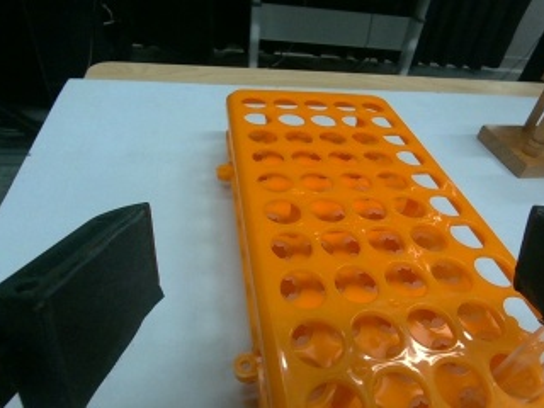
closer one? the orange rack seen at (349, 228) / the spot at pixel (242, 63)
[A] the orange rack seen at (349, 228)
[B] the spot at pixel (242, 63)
[A]
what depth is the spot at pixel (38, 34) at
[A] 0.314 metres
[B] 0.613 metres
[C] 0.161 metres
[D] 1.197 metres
[D]
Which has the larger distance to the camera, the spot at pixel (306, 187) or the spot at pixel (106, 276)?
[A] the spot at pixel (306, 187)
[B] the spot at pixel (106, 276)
[A]
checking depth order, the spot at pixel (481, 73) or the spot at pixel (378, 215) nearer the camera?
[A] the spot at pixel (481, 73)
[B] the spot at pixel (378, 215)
[B]
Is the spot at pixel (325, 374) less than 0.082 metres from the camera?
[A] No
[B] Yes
[A]
